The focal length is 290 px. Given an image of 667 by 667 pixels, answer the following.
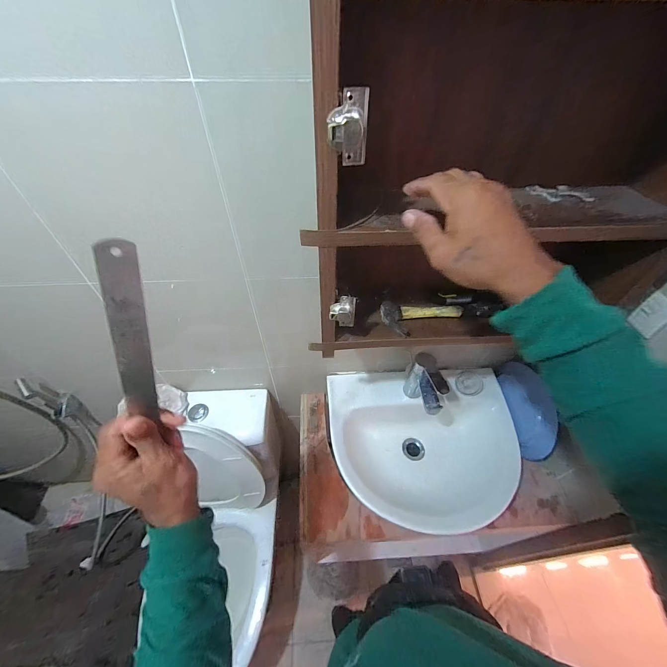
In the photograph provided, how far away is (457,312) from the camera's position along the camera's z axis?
0.537 metres

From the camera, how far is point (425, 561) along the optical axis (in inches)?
44.06

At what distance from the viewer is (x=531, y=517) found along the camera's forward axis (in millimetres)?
653

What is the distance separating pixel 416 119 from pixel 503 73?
0.107 metres

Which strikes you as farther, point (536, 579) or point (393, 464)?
point (536, 579)

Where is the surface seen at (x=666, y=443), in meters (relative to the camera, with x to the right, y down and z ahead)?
(0.267, 0.088, 0.233)

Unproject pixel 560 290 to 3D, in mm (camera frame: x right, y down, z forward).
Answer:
(184, -35, 236)

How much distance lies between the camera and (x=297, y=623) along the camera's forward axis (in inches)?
39.64

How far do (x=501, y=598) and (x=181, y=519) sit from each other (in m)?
1.246

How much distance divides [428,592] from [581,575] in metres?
0.847

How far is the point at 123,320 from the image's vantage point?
241mm

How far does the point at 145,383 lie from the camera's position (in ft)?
0.939

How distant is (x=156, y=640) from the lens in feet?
0.904

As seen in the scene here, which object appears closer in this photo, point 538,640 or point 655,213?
point 655,213

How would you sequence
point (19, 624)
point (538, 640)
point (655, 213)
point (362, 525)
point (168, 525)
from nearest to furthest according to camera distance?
point (168, 525), point (655, 213), point (362, 525), point (19, 624), point (538, 640)

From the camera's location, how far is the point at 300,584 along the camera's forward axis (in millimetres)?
1084

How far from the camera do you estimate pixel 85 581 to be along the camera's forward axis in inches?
35.14

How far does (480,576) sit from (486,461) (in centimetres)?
67.0

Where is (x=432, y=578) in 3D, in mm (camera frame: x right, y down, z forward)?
(169, 416, 495)

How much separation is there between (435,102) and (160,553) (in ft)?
2.018

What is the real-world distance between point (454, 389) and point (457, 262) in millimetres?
606

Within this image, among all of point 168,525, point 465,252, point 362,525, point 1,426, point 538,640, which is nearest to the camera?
point 465,252

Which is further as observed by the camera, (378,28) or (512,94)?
(512,94)
